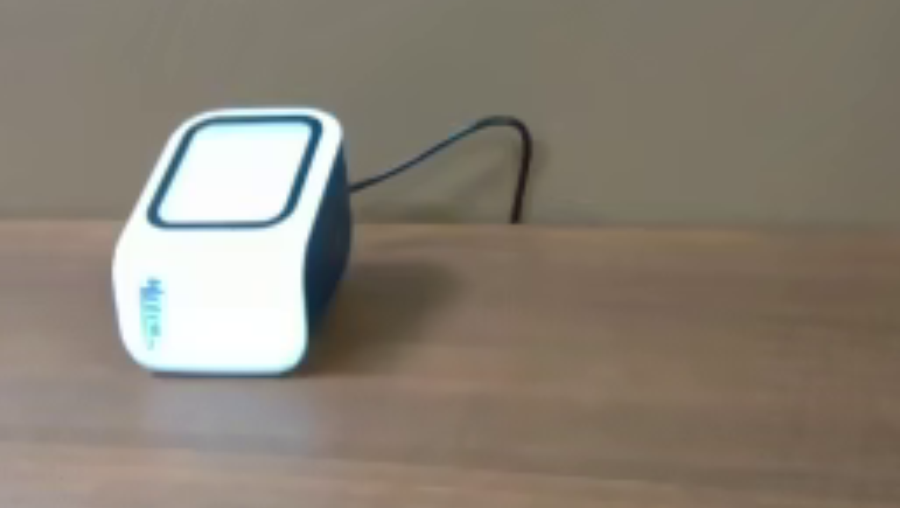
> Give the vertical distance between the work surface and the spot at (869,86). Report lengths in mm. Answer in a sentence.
Measured up from the work surface, the spot at (869,86) is at 77 mm.
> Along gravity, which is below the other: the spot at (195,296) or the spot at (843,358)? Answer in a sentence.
Of the spot at (195,296) and the spot at (843,358), the spot at (843,358) is lower.
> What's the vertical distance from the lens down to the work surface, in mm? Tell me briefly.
The lens's height over the work surface is 259 mm.
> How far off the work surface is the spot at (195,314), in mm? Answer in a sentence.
Measured up from the work surface, the spot at (195,314) is at 33 mm.
